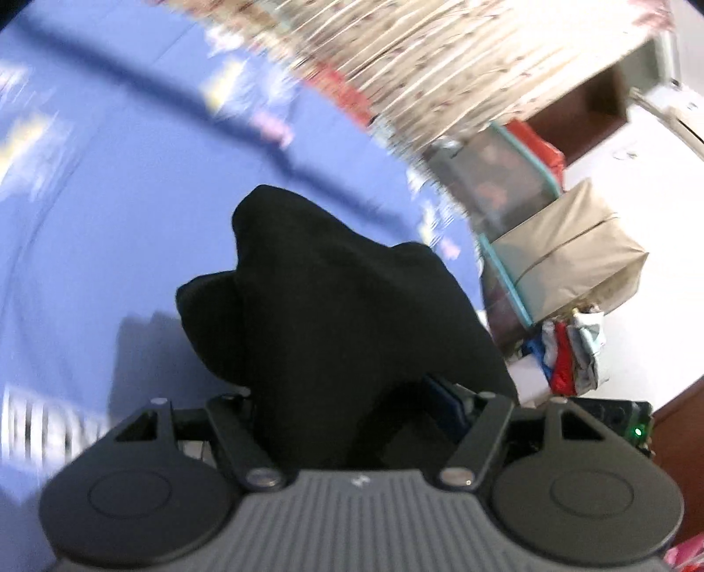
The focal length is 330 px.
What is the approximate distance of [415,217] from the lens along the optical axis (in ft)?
2.523

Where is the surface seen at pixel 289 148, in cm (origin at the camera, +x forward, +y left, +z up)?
(48.5, 11.5, 25.1)

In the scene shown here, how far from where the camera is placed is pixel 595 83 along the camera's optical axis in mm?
1264

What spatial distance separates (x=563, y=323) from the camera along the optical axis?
0.797 metres

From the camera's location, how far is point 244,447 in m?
0.069

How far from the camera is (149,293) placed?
225 mm

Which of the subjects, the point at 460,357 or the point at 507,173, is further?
the point at 507,173

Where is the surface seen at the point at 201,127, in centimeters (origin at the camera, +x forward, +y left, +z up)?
(39.3, 23.5, 25.8)

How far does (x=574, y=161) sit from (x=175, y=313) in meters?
2.351

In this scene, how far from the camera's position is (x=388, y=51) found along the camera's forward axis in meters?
1.020

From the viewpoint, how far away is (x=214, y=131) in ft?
1.340

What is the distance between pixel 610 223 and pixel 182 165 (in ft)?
3.605

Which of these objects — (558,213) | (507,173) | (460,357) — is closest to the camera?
(460,357)

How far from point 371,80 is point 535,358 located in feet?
3.965

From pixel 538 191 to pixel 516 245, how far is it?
292 mm

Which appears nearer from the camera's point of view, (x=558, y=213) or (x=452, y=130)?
(x=558, y=213)

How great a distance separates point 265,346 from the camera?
0.103 m
